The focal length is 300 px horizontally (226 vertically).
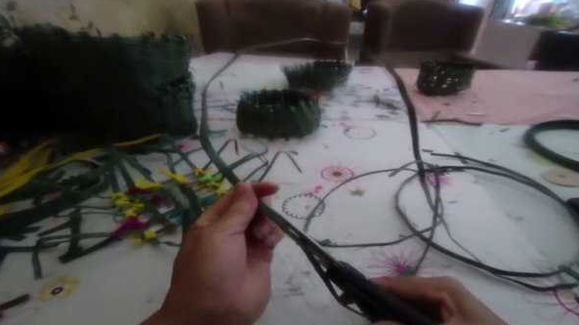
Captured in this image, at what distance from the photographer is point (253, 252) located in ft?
0.842

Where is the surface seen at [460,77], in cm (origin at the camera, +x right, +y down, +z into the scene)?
(48.3, -31.9, 77.6)

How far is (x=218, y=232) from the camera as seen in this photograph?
21.7cm

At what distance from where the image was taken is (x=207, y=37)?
4.976 ft

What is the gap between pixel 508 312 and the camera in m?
0.258

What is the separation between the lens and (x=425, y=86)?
81.0 cm

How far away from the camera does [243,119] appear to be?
0.579 metres

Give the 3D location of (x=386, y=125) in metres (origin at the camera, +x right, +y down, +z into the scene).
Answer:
(0.212, -0.107, 0.627)

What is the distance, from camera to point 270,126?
54.7 cm

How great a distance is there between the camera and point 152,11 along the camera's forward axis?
1356 mm

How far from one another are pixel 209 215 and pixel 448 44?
181.5cm

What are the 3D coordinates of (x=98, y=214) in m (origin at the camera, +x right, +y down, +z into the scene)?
(-0.231, 0.084, 0.425)

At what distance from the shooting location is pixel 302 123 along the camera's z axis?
1.836ft
